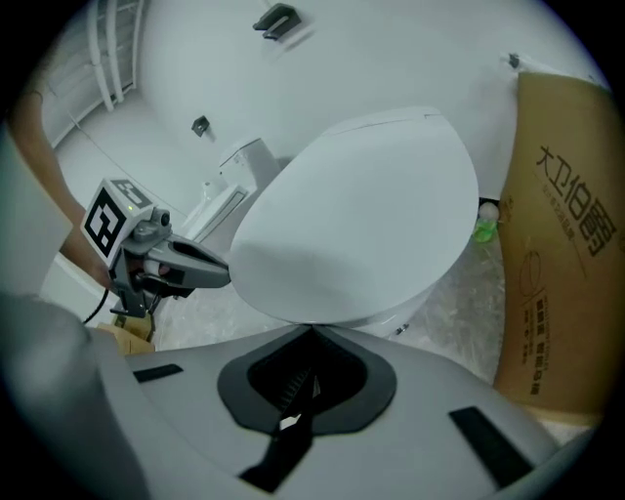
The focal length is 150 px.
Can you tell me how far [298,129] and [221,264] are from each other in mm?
894

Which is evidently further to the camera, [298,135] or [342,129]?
[298,135]

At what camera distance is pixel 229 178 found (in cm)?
86.9

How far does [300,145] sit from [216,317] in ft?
4.035

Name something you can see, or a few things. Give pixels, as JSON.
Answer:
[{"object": "green bottle", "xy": [485, 231]}, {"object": "brown cardboard box", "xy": [562, 245]}, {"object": "white toilet lid", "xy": [361, 210]}]

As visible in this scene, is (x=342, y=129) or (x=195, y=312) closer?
(x=342, y=129)

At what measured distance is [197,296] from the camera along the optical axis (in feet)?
3.623

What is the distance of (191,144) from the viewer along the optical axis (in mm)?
1230

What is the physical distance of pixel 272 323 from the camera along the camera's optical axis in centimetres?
63.8

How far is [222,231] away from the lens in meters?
0.683

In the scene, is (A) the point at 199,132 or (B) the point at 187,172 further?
(B) the point at 187,172

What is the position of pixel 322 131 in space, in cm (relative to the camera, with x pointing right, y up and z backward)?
(4.8, 64.3, -65.6)

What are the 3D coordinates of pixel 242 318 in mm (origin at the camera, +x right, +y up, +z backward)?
(-393, -369, -733)

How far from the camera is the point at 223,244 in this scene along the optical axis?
729 mm

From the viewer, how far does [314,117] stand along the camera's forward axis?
0.607m

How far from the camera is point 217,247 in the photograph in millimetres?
711

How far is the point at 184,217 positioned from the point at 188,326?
5.441 feet

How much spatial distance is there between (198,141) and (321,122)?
1.507m
